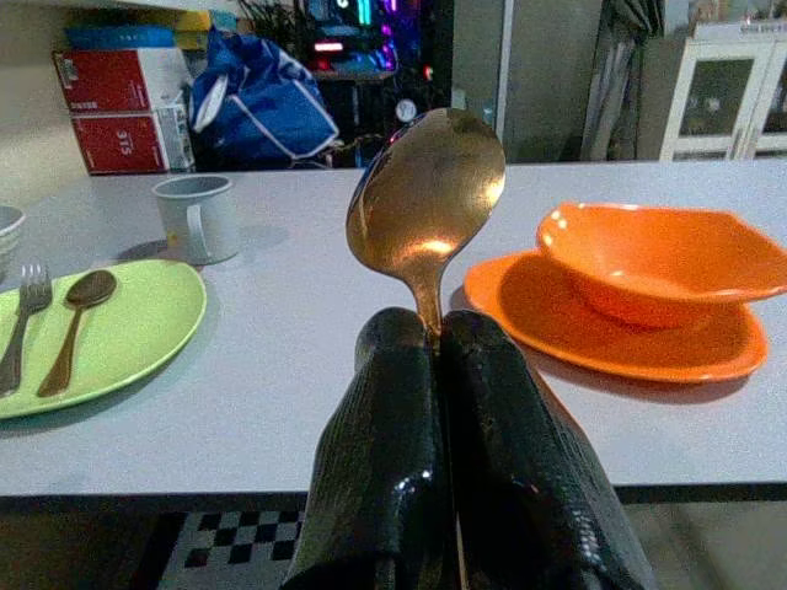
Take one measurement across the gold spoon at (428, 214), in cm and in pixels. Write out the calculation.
Actual size ≈ 3.1 cm
Opposite edges: (359, 184), (474, 234)
Apparent size = √((474 − 359)² + (234 − 184)²) = 125 px
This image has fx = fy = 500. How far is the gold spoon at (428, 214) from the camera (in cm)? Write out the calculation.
Distance from the camera = focal length × actual size / apparent size = 500 × 3.1 / 125 = 12.4 cm
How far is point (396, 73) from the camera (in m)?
1.13
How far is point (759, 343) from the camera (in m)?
0.35
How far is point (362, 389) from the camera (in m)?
0.07
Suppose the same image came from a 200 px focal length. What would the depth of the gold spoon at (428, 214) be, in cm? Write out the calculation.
Distance from the camera = focal length × actual size / apparent size = 200 × 3.1 / 125 = 5.0 cm
